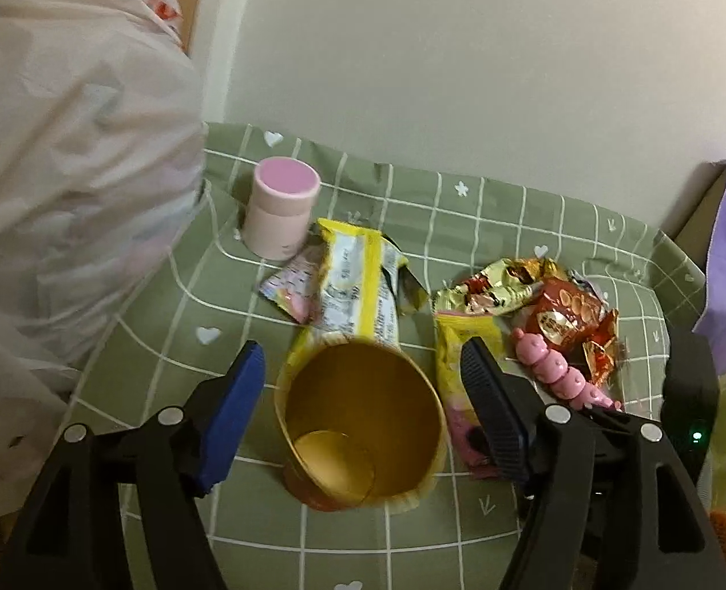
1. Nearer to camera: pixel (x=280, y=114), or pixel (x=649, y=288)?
pixel (x=280, y=114)
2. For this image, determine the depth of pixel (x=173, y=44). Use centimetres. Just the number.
12.4
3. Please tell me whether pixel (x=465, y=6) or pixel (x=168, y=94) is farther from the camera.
pixel (x=465, y=6)
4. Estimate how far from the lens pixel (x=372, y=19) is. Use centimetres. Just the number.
21.2
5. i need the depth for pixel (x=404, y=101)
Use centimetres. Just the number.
26.8
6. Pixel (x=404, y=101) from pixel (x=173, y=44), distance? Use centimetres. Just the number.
20.1
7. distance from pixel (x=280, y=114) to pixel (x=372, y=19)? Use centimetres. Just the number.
11.7
